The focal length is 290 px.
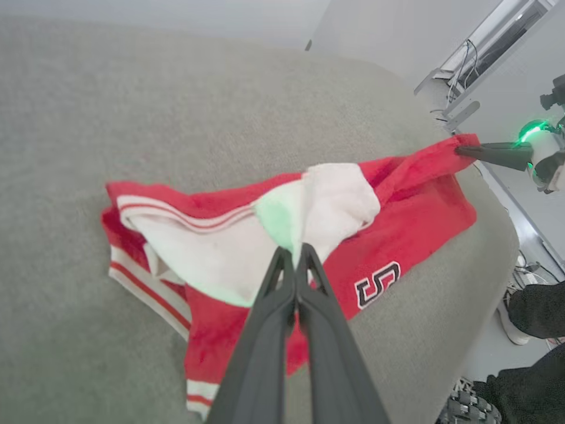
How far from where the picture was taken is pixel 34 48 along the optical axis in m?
0.247

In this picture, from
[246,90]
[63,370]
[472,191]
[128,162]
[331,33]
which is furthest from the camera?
[331,33]

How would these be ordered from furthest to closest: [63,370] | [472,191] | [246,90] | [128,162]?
[472,191] > [246,90] > [128,162] > [63,370]

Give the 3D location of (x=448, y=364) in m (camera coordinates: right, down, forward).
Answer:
(0.161, 0.149, 0.269)

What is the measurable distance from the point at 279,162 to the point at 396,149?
8.10 inches

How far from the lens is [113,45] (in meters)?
0.286

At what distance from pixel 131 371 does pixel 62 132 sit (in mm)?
182

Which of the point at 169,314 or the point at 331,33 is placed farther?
the point at 331,33

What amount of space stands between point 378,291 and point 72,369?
0.231 meters

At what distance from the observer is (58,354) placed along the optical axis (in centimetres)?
15.5

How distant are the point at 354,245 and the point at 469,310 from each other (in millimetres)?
174

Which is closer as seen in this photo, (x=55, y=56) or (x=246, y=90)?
(x=55, y=56)

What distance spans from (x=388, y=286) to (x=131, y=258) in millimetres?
221

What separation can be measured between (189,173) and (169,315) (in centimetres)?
11.4

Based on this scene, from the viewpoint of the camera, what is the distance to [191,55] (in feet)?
1.075

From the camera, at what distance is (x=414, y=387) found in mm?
242

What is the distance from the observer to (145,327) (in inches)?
6.93

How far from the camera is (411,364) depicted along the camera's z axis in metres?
0.251

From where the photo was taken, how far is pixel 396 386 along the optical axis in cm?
23.5

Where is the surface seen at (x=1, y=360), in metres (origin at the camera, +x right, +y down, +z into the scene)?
(-0.140, 0.074, 0.145)

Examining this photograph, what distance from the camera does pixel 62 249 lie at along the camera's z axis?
0.181 metres

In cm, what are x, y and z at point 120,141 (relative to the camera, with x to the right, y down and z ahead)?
(-13.1, -5.7, 23.8)

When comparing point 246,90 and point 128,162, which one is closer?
point 128,162
